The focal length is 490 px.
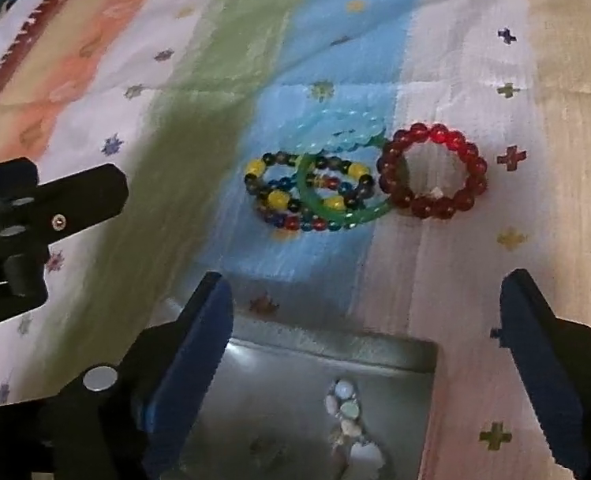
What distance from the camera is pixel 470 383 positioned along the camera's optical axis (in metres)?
0.234

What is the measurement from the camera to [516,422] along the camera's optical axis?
21.6 centimetres

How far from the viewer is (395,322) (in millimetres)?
265

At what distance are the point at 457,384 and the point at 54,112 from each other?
0.456 metres

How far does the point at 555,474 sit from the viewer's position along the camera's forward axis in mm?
195

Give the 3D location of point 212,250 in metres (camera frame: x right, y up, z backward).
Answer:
(-0.056, -0.008, -0.324)

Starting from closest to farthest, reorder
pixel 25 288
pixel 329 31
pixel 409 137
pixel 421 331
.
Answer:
pixel 25 288, pixel 421 331, pixel 409 137, pixel 329 31

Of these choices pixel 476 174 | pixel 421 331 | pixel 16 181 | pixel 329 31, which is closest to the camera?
pixel 16 181

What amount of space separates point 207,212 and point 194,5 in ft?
0.902

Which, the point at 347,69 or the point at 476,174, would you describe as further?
the point at 347,69

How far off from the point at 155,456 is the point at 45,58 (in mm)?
601

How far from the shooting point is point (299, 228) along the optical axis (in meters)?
0.313

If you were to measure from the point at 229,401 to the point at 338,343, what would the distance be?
8.5 centimetres

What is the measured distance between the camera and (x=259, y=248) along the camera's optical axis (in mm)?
316

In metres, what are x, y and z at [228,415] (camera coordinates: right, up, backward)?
(-0.041, -0.101, -0.266)

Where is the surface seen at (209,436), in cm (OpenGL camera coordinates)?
(-5.2, -11.4, -26.3)

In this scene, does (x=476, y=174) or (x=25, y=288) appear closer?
(x=25, y=288)

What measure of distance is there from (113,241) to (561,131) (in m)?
0.328

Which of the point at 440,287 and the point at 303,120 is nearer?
the point at 440,287

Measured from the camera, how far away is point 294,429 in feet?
0.826

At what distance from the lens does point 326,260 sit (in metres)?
0.296

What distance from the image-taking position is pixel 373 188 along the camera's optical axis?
0.305 m
